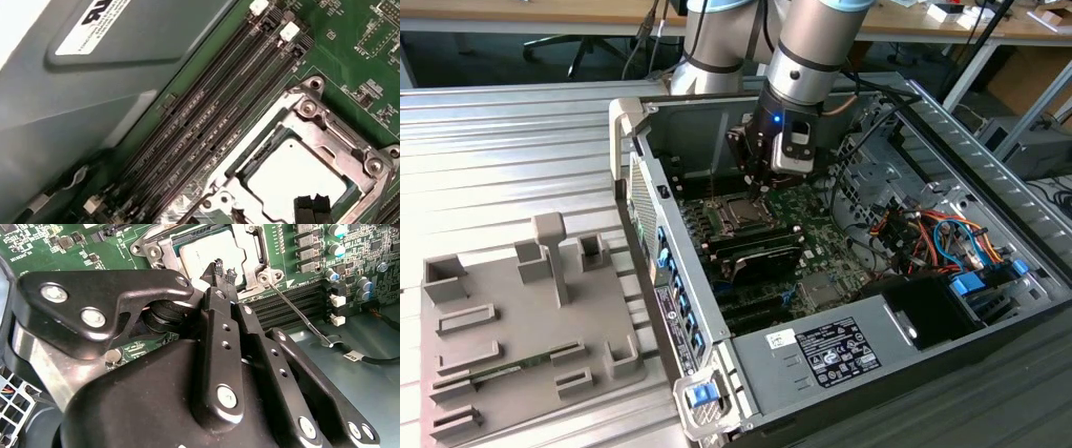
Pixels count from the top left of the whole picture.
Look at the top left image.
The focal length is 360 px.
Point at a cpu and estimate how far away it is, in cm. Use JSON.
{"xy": [297, 175], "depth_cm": 19.0}
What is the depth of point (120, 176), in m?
0.21
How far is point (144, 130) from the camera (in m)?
0.21
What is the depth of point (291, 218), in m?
0.19
